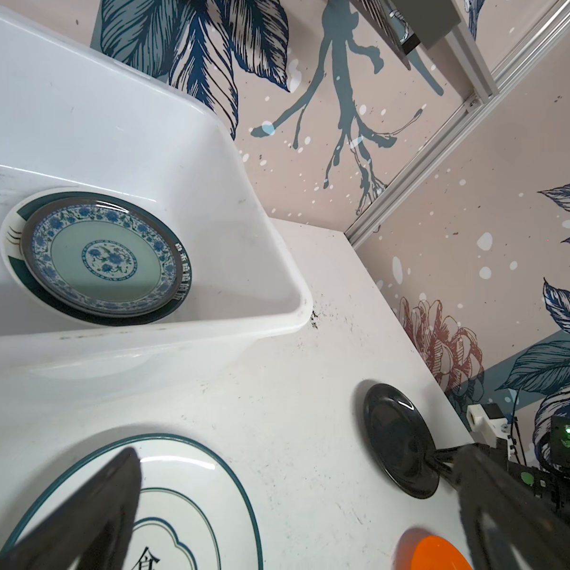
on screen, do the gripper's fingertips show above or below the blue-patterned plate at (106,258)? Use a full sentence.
The gripper's fingertips appear below the blue-patterned plate at (106,258) in the picture.
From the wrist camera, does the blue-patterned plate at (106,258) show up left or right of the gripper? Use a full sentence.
For alignment with the blue-patterned plate at (106,258), the direction of travel is left.
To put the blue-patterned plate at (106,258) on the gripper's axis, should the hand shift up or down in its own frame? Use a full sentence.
In the tool frame, pointing straight at the blue-patterned plate at (106,258) requires the gripper to move down.
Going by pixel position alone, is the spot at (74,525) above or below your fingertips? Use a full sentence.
In the picture, the spot at (74,525) is below the fingertips.
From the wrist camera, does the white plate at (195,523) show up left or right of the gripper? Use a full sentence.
For alignment with the white plate at (195,523), the direction of travel is left.
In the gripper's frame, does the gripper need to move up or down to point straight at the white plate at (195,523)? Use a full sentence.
For pointing at the white plate at (195,523), the required vertical shift in the gripper frame is down.
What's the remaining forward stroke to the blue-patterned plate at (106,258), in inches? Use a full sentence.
Along the gripper's pointing direction, the blue-patterned plate at (106,258) lies ahead of the fingertips by 10.3 in.
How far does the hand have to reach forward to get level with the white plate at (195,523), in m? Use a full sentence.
The axial distance from the jaws to the white plate at (195,523) is 0.092 m.
